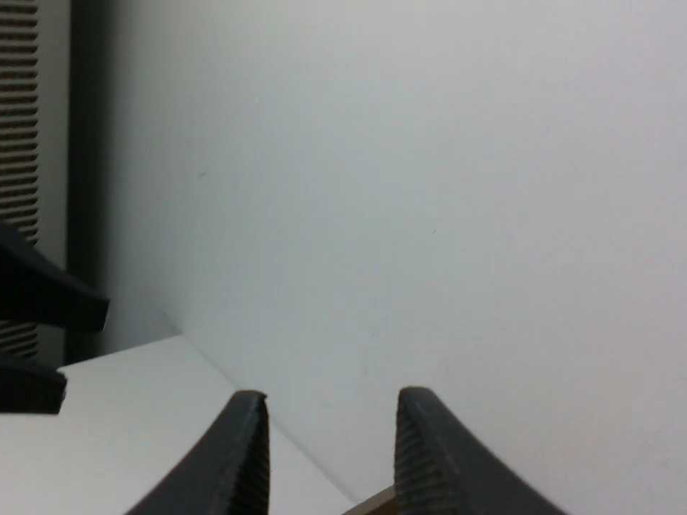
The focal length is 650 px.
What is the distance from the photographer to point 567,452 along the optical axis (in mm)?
597

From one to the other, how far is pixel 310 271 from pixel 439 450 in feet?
2.376

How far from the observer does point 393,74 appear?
26.30 inches

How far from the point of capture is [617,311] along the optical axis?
54.3cm

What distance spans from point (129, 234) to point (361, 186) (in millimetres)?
586

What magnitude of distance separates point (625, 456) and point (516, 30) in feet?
1.224

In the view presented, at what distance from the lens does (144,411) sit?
0.881m

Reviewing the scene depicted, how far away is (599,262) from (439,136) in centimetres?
19.3

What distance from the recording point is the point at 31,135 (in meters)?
0.966

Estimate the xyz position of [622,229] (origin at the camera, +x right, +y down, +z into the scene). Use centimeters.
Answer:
(22.1, -2.2, 52.9)

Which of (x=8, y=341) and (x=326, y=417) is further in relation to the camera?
(x=8, y=341)

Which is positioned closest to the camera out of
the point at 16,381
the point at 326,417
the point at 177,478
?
the point at 177,478

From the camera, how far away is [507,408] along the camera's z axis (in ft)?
2.083

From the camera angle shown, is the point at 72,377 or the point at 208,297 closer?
the point at 72,377

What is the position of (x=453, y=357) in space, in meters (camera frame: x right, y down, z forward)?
(0.113, 0.103, 0.672)

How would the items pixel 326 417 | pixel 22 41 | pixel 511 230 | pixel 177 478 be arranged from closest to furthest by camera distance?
pixel 177 478 → pixel 511 230 → pixel 326 417 → pixel 22 41

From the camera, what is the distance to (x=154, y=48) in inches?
38.81

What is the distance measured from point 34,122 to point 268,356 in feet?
1.634

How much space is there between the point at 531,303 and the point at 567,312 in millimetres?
34

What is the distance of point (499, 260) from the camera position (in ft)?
2.018

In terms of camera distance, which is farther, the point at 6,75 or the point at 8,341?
the point at 8,341

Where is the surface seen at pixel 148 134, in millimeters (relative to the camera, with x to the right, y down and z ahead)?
(-316, -199, 1045)

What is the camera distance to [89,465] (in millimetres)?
774
